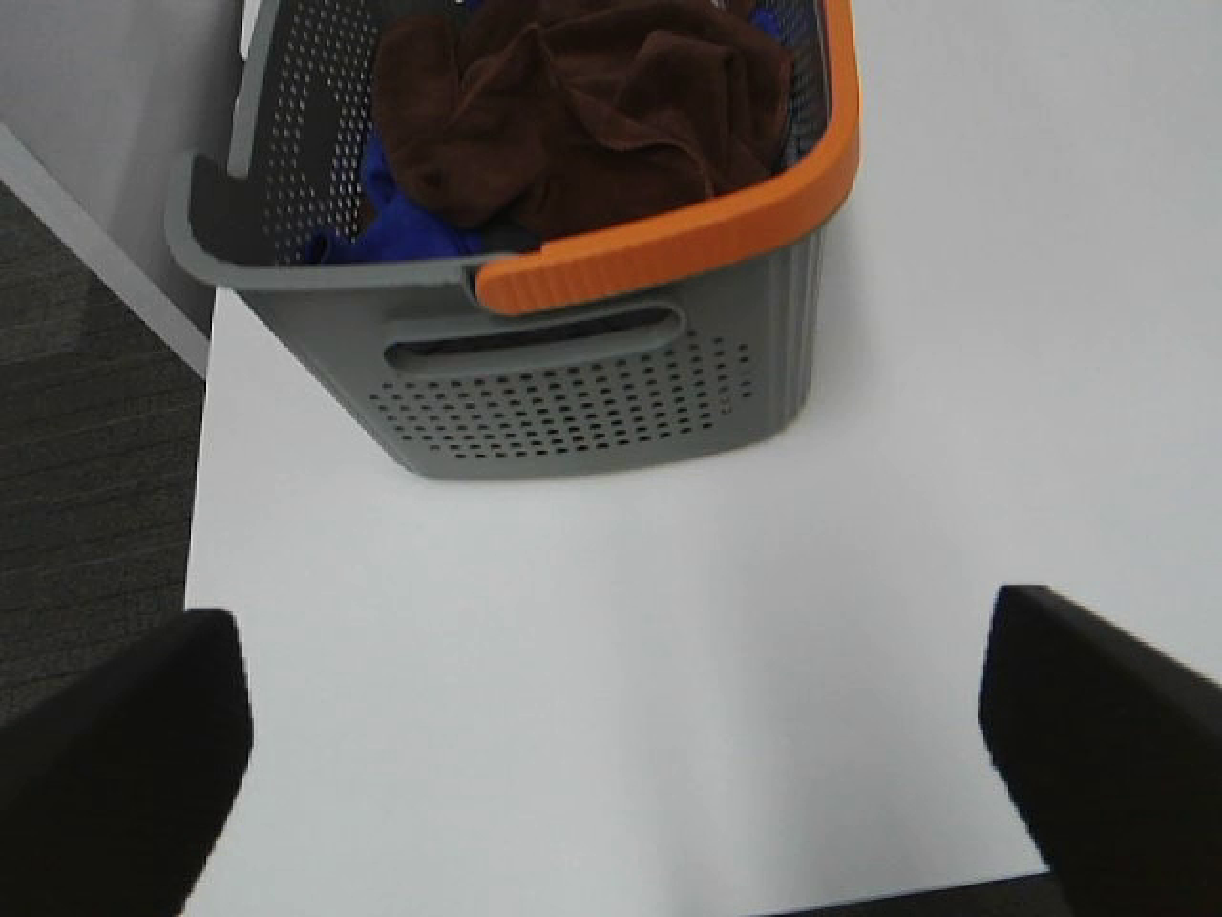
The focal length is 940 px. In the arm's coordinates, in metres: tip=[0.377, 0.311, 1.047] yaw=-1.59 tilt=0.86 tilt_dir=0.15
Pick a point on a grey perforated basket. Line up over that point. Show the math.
Grey perforated basket: pixel (690, 367)
Where the gripper would land: (737, 839)
Offset right in the picture ≈ -0.004 m
Offset up in the picture ≈ 0.178 m
Picture right, in the arm's axes = (cos(yaw), sin(yaw)) = (cos(-1.59), sin(-1.59)) = (-0.019, -1.000)
Picture up, in the arm's axes = (-sin(yaw), cos(yaw)) = (1.000, -0.019)
Move = offset right * picture right + offset up * picture up = -0.004 * (-0.019, -1.000) + 0.178 * (1.000, -0.019) = (0.178, 0.001) m
Target = tip + move = (0.377, 0.311) + (0.178, 0.001) = (0.555, 0.312) m
Distance to move = sqrt(0.178^2 + 0.001^2) = 0.178 m
Lined up already (within 0.02 m)? 0.178 >= 0.02, so no
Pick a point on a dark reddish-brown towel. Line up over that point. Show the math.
Dark reddish-brown towel: pixel (566, 115)
Where the gripper would land: (737, 839)
Offset right in the picture ≈ -0.063 m
Offset up in the picture ≈ 0.337 m
Picture right, in the arm's axes = (cos(yaw), sin(yaw)) = (cos(-1.59), sin(-1.59)) = (-0.019, -1.000)
Picture up, in the arm's axes = (-sin(yaw), cos(yaw)) = (1.000, -0.019)
Move = offset right * picture right + offset up * picture up = -0.063 * (-0.019, -1.000) + 0.337 * (1.000, -0.019) = (0.338, 0.057) m
Target = tip + move = (0.377, 0.311) + (0.338, 0.057) = (0.715, 0.368) m
Distance to move = sqrt(0.338^2 + 0.057^2) = 0.343 m
Lined up already (within 0.02 m)? 0.343 >= 0.02, so no
